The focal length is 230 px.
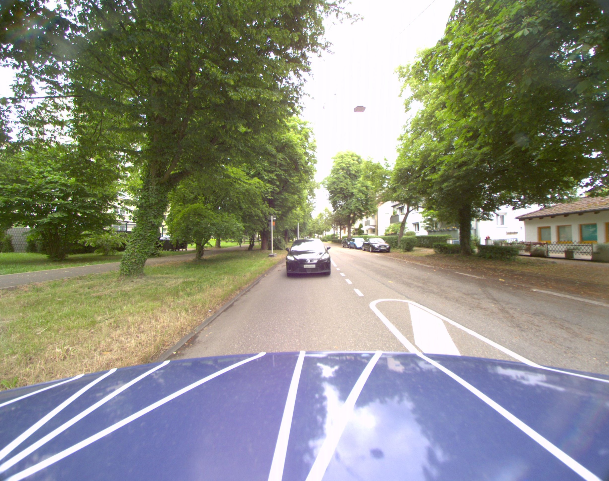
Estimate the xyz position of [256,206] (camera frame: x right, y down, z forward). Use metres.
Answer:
(-3.07, -2.17, 14.54)

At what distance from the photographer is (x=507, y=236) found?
21.2 meters

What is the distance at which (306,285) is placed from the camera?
791 cm

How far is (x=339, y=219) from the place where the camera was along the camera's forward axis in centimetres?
4816

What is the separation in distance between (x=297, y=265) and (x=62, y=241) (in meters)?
14.5

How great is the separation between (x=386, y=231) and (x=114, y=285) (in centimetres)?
3761

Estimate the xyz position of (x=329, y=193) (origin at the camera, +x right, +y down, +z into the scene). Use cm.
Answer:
(450, -835, 4026)

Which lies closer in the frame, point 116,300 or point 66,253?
point 116,300

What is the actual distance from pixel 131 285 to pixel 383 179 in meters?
13.7

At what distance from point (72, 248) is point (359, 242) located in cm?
2498

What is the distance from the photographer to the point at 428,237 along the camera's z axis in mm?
24490

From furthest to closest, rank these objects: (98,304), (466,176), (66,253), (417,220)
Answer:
(417,220) → (66,253) → (466,176) → (98,304)

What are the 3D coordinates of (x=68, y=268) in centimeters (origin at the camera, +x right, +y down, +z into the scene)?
(-1062, 124, 1014)

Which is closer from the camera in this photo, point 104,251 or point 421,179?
point 421,179

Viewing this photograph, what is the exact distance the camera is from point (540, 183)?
1173 cm

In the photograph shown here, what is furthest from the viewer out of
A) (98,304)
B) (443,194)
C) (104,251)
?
(104,251)

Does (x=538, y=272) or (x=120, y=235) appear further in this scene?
(x=120, y=235)

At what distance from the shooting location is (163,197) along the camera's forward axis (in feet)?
20.4

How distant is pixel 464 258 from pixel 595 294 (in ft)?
24.2

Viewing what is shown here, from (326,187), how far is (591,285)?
3232 centimetres

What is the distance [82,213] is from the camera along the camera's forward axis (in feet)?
41.5

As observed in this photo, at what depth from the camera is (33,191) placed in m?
10.3

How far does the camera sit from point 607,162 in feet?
26.7
